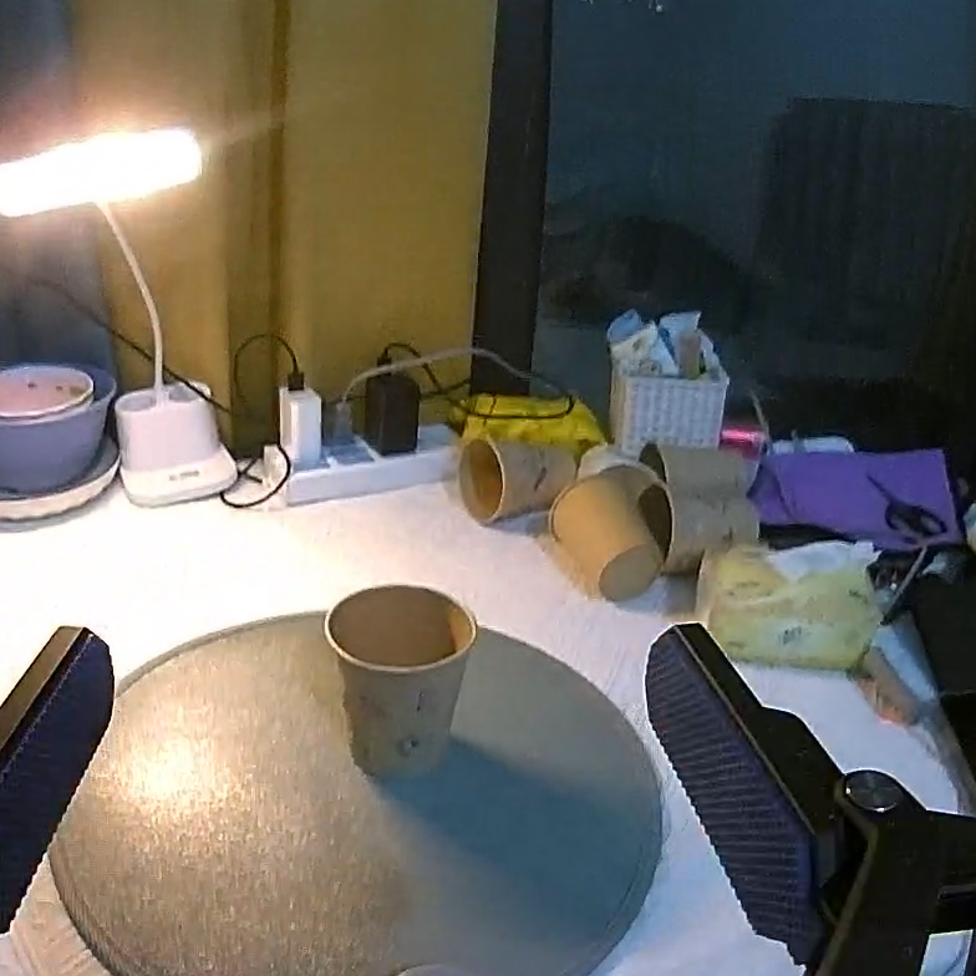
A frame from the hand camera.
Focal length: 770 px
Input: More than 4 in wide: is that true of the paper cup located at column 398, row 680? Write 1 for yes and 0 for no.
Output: 0
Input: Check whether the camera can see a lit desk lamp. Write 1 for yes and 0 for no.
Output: 1
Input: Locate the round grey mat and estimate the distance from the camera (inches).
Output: column 265, row 877, 12 in
